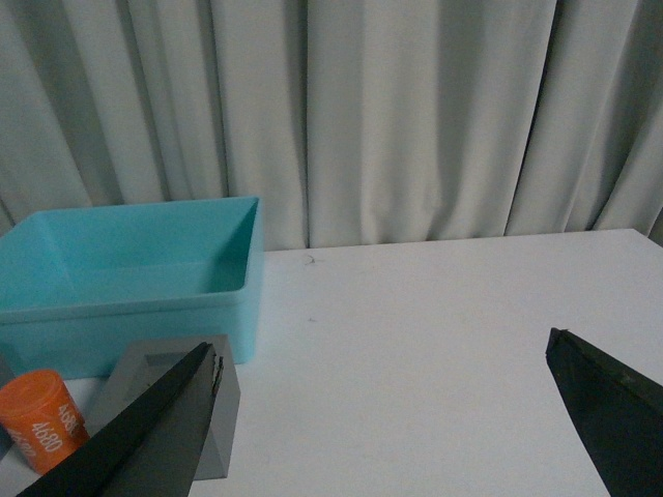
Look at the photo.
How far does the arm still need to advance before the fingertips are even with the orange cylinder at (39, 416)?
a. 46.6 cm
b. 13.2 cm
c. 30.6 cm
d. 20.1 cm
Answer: b
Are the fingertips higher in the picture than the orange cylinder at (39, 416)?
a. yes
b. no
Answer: a
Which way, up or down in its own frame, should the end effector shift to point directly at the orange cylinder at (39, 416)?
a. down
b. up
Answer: a
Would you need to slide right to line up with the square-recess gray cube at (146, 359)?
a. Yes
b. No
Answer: b
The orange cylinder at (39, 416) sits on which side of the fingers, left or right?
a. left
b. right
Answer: a
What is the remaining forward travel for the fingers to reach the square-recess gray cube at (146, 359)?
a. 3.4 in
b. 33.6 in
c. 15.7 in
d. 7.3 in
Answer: d
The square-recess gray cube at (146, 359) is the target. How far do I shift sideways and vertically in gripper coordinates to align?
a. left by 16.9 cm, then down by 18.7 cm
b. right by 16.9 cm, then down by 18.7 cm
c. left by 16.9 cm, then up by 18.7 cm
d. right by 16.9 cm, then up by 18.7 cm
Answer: a
